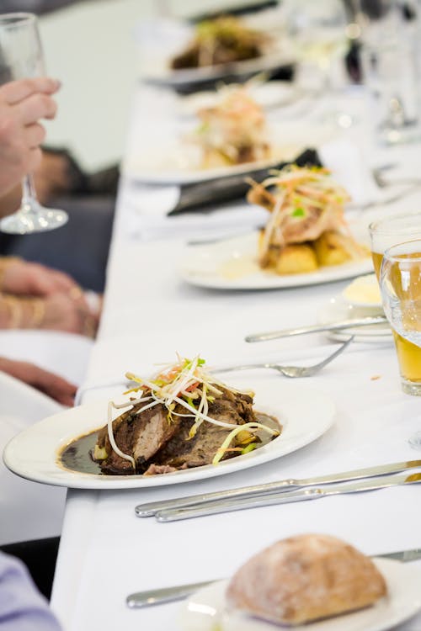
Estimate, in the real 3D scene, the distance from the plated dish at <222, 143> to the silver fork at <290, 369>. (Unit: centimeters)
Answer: 90.9 centimeters
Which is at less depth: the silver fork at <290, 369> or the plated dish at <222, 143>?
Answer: the silver fork
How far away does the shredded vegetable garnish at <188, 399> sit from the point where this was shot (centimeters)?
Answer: 137.6 centimeters
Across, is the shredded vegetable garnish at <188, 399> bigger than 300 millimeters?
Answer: no
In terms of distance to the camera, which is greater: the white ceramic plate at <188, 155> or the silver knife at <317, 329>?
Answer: the white ceramic plate
